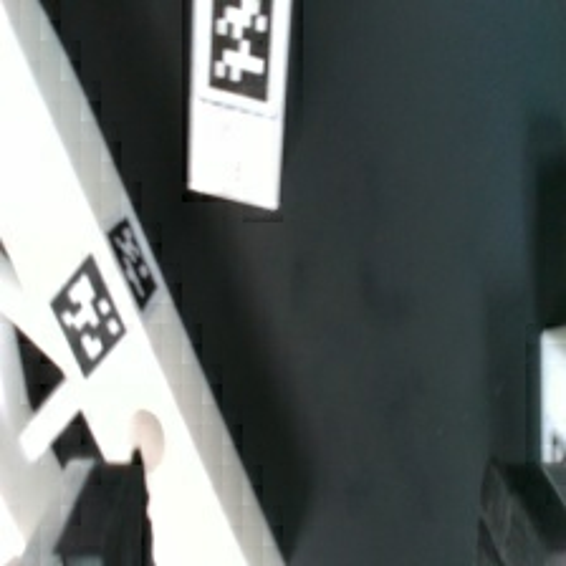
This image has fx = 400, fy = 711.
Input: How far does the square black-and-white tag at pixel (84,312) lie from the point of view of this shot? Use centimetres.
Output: 14.3cm
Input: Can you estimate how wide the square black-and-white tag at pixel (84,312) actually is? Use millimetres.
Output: 19mm
